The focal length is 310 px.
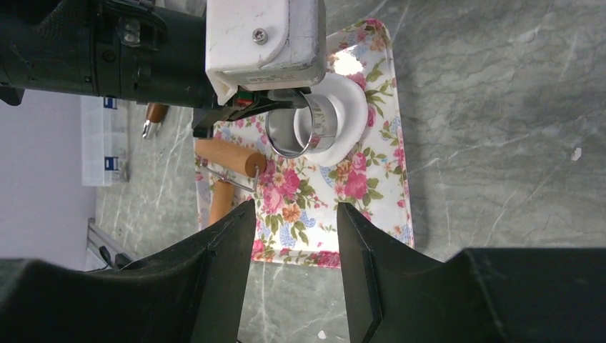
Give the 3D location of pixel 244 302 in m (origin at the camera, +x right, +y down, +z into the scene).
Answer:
(-0.080, 0.167, 0.389)

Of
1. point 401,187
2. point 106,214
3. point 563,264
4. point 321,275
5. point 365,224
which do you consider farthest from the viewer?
point 106,214

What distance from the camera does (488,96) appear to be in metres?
0.22

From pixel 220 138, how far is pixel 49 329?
14.28 inches

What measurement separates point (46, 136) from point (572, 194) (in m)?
0.87

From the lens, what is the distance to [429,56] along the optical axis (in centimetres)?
24.6

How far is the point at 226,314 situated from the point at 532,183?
0.21m

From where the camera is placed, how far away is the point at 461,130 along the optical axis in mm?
232

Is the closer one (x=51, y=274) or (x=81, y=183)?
(x=51, y=274)

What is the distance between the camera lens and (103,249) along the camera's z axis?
2.134 feet

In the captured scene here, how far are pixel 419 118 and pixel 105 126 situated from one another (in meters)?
0.58

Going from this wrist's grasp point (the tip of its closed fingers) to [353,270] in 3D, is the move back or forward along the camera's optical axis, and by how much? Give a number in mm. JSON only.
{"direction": "back", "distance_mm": 56}

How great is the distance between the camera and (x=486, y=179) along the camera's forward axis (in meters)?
0.22

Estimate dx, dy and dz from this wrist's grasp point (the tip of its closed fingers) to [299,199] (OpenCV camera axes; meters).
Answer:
(-0.004, 0.012, 0.177)

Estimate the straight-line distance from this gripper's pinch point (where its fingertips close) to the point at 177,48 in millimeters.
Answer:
111

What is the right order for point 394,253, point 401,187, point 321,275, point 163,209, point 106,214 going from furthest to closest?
point 106,214
point 163,209
point 321,275
point 401,187
point 394,253

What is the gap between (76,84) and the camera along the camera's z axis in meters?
0.16

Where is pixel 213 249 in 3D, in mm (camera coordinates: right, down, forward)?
(-27, 22, 88)

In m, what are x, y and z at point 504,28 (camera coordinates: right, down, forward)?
(0.137, -0.099, 0.215)

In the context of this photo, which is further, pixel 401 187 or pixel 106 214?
pixel 106 214

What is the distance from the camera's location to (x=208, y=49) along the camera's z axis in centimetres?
12.0

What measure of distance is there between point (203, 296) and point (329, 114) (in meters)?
0.22

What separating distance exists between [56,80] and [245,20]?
0.368ft

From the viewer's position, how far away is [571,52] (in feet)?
0.63

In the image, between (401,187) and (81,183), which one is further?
(81,183)

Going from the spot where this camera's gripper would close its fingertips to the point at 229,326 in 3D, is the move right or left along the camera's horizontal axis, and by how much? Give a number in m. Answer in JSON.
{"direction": "left", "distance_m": 0.020}

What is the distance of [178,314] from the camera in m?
0.06
